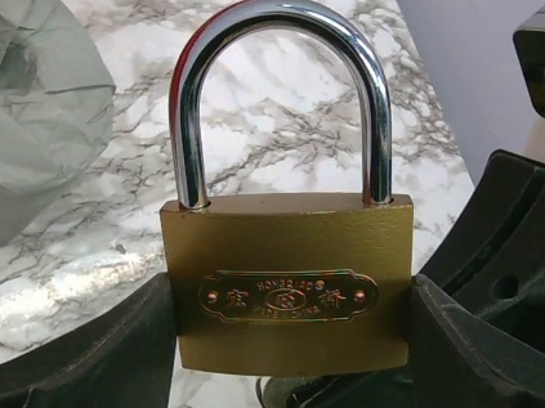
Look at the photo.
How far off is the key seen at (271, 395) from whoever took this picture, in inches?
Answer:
about 6.3 inches
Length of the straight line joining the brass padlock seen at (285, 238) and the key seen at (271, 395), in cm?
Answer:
about 6.1 centimeters
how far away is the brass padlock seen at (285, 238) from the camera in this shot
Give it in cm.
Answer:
about 12.9 centimeters
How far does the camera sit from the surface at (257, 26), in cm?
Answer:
about 12.0 centimeters
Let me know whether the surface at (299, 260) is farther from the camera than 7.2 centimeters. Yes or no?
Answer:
yes
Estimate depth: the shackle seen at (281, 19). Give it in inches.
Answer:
about 4.6 inches
